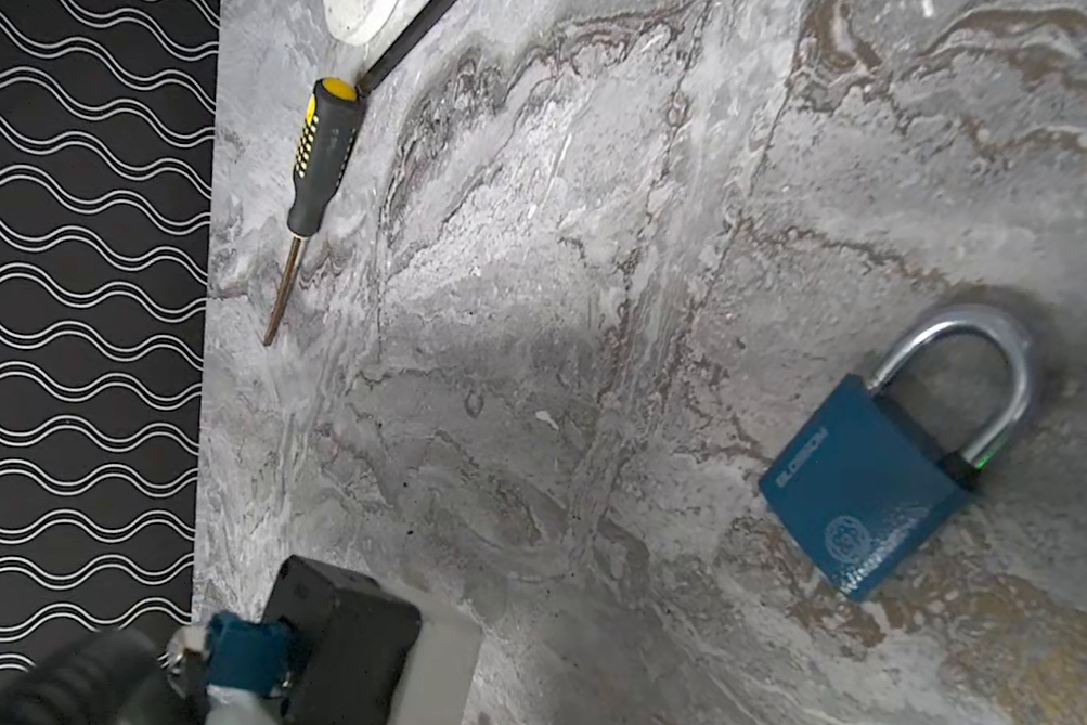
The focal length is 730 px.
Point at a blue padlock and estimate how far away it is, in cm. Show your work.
Pixel: (868, 471)
Endpoints: (850, 374), (970, 500)
Size in pixels = sqrt((970 - 850)^2 + (500 - 374)^2) = 174 px
True size: about 3.6 cm
Distance from the camera = focal length * true size / size in pixels = 730 * 3.6 / 174 = 15.1 cm
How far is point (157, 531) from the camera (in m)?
0.726
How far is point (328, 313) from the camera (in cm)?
44.6
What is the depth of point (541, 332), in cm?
28.0
